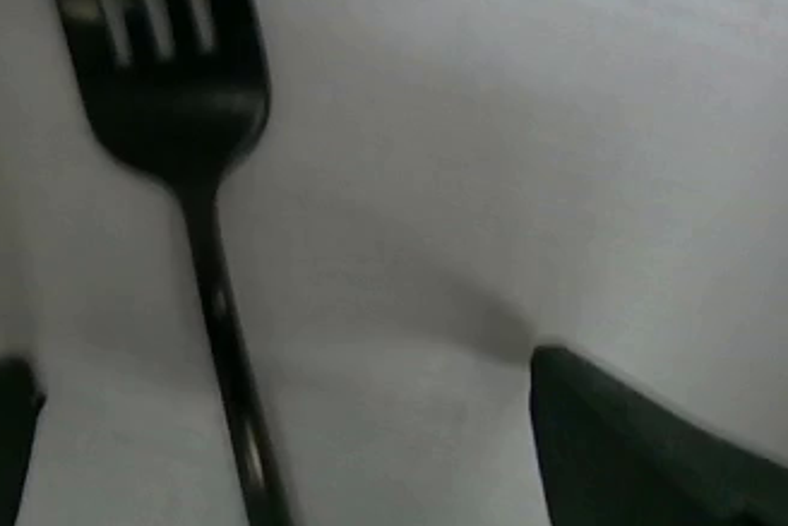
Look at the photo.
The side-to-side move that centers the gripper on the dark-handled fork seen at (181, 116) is 0.014 meters left.
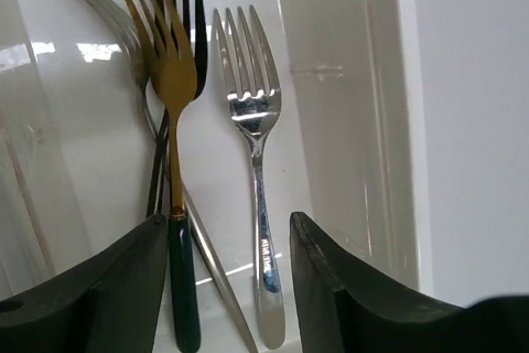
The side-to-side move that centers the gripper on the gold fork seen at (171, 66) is 0.027 meters left.
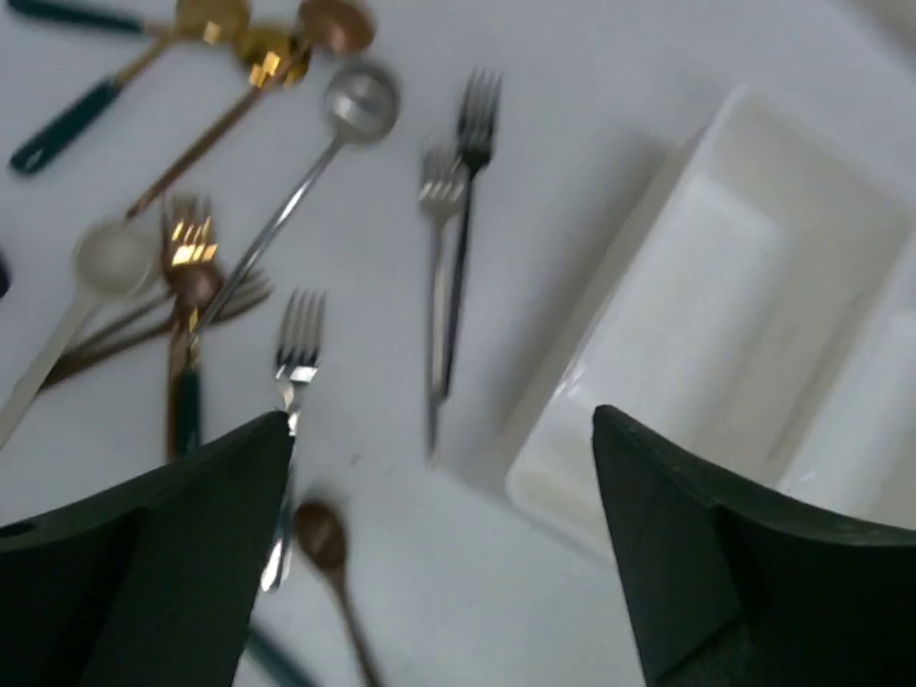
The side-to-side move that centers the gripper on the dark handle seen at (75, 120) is 0.233 meters left.
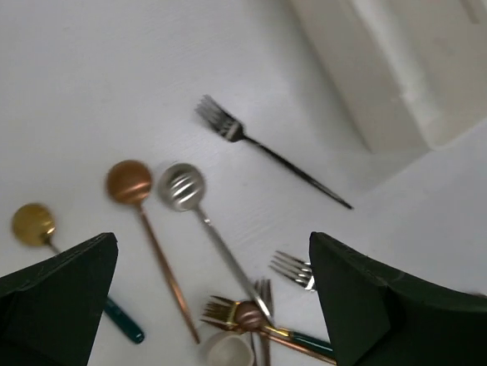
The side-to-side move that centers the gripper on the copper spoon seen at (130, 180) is 0.089 meters left.
